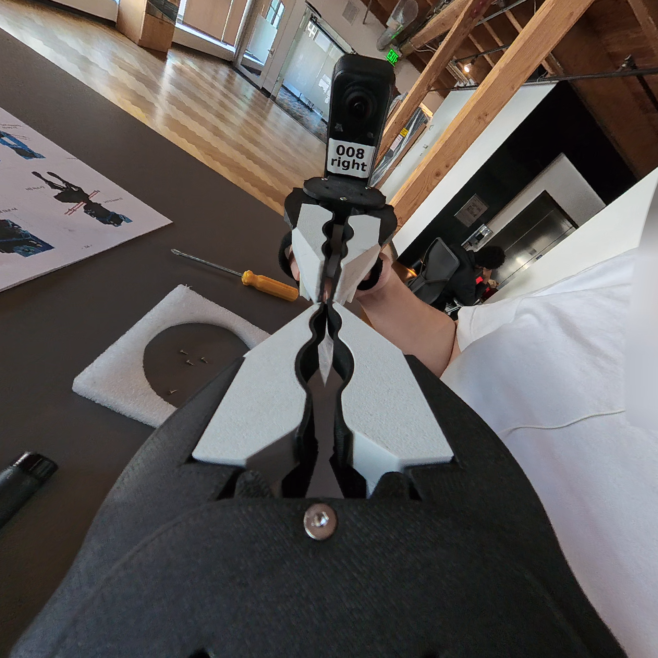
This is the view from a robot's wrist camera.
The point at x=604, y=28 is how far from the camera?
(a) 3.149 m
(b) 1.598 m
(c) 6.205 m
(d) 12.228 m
a
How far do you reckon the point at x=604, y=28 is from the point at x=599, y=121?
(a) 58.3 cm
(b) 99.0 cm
b
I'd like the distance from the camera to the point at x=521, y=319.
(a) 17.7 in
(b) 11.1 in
b
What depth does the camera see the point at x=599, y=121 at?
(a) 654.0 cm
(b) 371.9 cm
b
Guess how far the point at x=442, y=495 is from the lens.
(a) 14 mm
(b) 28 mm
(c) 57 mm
c
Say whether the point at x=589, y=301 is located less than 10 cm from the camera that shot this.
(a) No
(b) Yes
a
